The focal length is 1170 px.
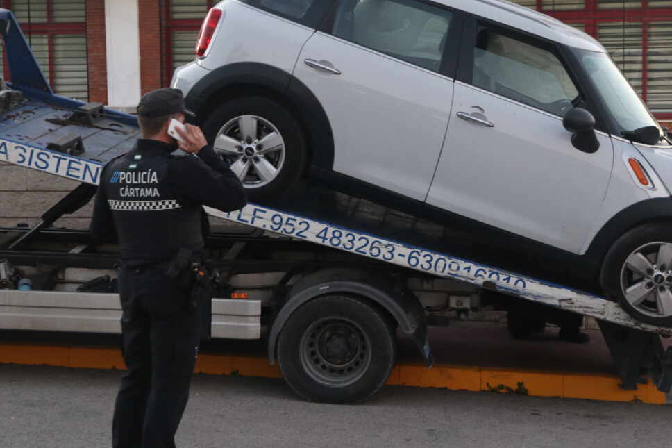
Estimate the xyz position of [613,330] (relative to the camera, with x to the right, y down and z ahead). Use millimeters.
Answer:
(1845, 708, 7680)

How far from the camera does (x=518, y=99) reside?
7.34 meters

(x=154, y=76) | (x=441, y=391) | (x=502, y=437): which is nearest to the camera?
(x=502, y=437)

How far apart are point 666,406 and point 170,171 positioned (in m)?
4.43

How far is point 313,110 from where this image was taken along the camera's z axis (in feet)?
24.3

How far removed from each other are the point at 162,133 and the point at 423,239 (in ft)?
8.86

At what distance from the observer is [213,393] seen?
7.89m

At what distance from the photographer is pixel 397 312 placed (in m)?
7.50

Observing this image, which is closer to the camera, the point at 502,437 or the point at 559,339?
the point at 502,437

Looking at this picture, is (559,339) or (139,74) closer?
(559,339)

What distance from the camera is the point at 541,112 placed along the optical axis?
729 cm

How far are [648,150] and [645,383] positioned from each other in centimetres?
173

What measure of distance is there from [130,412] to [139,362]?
0.23 metres

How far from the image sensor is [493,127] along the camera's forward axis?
286 inches

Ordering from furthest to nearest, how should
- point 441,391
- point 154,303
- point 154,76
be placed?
point 154,76 > point 441,391 > point 154,303

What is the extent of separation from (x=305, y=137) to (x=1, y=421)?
2.49 meters

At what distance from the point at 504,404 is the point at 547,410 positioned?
294mm

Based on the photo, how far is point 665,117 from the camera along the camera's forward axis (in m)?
18.4

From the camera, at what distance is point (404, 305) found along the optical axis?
24.9 ft

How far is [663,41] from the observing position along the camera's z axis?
1814cm

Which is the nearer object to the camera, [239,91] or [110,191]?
[110,191]

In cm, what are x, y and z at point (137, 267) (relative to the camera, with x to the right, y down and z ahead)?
(-86, 19, 514)

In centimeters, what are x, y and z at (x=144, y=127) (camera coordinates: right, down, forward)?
(-85, -43, 522)
